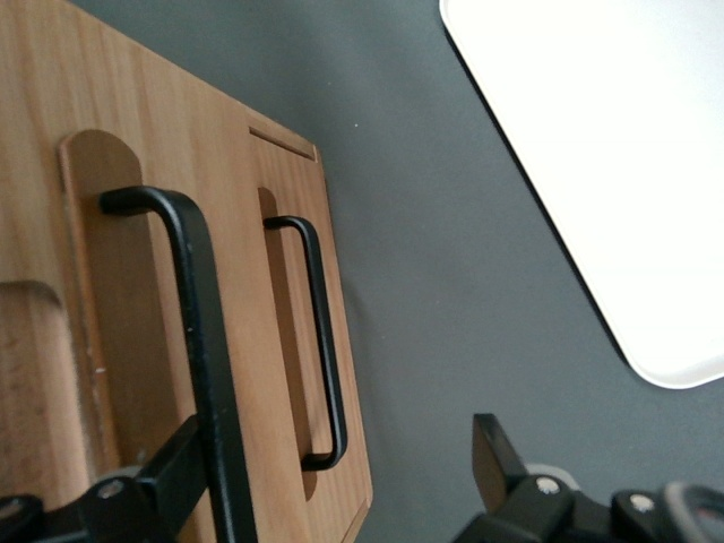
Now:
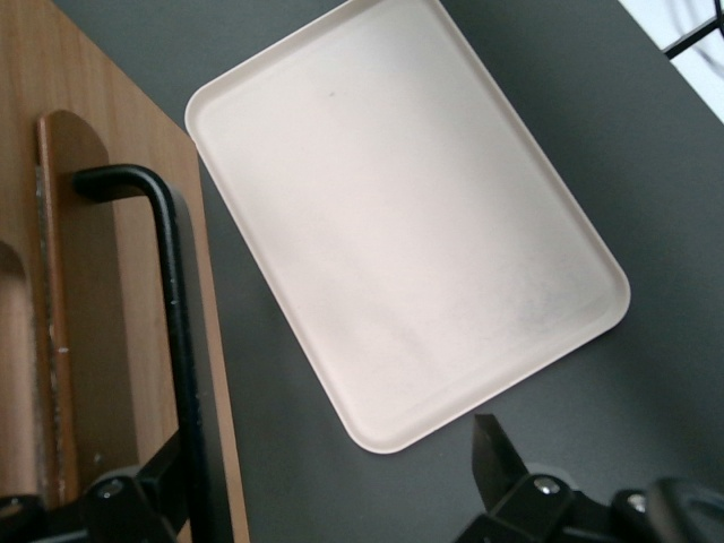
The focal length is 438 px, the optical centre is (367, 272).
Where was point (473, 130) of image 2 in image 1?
out of view
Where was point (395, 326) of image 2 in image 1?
[691, 248]
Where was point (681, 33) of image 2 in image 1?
out of view
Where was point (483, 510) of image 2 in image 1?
on the gripper
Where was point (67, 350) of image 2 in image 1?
moved
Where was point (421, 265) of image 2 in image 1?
out of view
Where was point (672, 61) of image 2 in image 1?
out of view
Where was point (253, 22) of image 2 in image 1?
out of view
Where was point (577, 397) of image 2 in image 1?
out of view
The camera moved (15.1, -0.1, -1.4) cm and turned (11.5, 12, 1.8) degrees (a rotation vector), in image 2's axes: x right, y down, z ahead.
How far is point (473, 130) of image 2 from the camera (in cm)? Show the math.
In image 1: out of view, so can't triangulate
Estimated depth ≈ 40.3 cm
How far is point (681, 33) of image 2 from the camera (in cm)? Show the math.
In image 1: out of view, so can't triangulate
Estimated depth ≈ 40.1 cm
